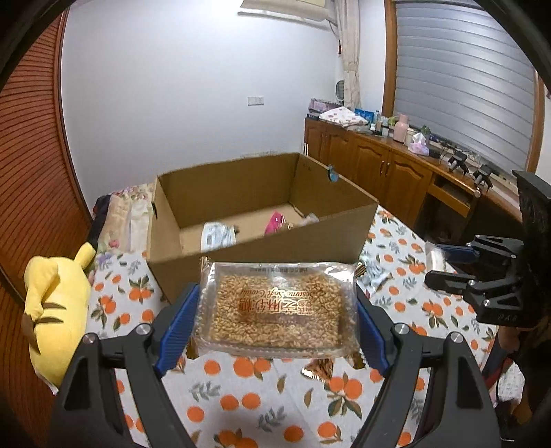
Tell me if point (401,166) is farther away than point (226,152). Return a boolean.
False
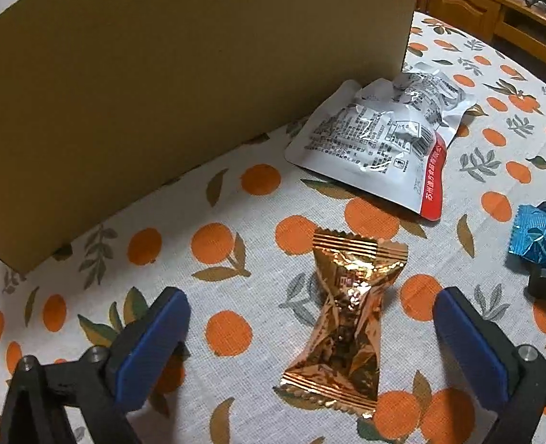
Tell me if point (241,87) is farther away than point (280,346). Return a boolean.
True
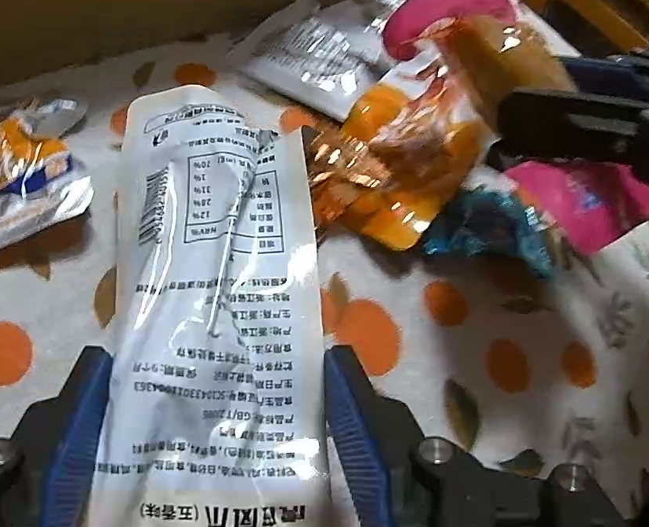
Tell me if point (504,523) is farther away than point (591,194). Return a boolean.
False
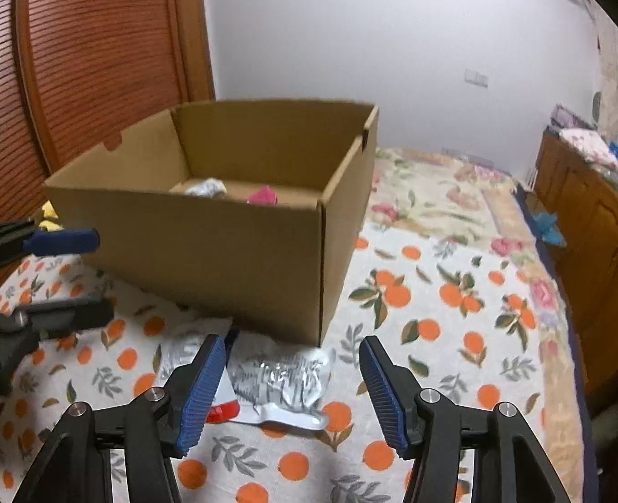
Tell me if point (434,140) is farther away than point (223,129). Return a boolean.
True
